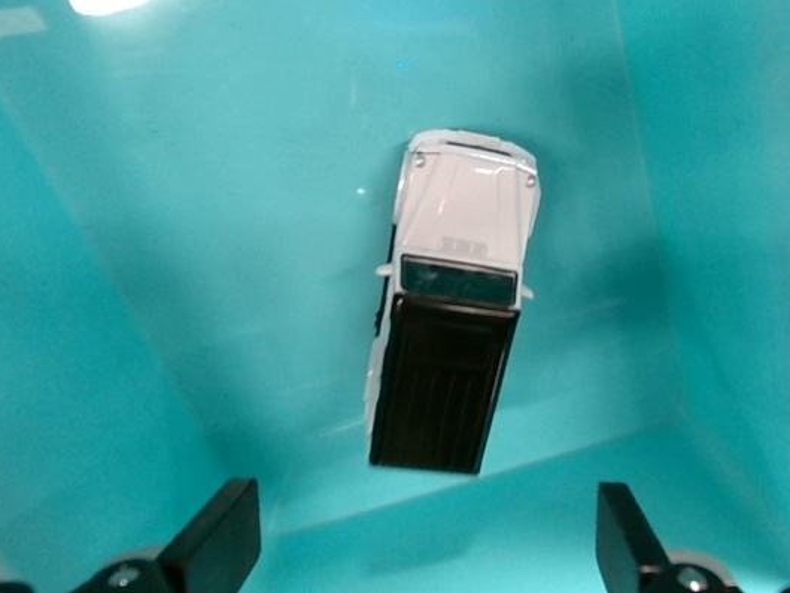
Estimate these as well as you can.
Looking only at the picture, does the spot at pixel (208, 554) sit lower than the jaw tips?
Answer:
yes
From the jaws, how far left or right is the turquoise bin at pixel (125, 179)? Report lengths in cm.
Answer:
left: 11.9 centimetres
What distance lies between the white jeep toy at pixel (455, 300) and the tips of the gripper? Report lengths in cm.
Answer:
~6.3 centimetres
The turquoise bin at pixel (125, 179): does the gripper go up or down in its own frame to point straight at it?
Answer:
up
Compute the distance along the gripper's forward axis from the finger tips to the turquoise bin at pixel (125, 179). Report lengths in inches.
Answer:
~2.6 inches
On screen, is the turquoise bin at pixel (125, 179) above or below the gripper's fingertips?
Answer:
above
